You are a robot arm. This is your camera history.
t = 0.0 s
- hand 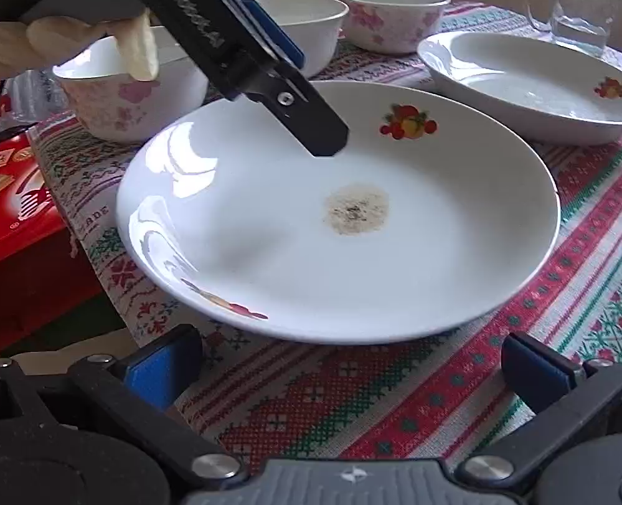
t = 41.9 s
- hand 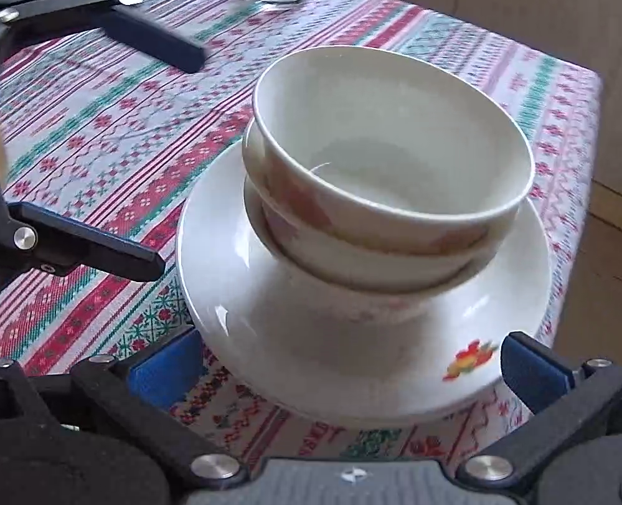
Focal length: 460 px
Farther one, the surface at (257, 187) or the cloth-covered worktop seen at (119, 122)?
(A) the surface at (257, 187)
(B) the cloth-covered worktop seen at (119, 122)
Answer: B
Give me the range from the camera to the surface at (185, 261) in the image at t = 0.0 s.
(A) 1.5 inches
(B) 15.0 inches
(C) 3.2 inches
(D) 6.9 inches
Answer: D
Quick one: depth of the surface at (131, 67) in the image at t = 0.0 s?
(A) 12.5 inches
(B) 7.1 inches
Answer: B
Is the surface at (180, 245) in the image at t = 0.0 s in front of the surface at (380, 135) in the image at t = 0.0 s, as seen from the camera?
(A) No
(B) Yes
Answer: B
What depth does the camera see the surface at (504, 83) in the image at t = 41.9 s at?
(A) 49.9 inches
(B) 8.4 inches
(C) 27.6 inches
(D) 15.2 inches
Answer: D
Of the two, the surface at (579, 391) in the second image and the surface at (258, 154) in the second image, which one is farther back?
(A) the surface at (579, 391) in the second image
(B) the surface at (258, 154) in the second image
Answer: B
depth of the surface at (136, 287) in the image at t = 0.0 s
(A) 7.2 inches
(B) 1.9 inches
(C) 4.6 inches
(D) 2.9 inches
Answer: A
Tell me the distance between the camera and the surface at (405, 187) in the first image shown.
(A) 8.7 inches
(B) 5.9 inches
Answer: A
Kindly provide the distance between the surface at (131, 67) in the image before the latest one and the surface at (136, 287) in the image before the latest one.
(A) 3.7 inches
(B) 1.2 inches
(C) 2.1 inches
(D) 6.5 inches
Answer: A
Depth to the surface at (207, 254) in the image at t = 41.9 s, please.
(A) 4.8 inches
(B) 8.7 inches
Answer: B
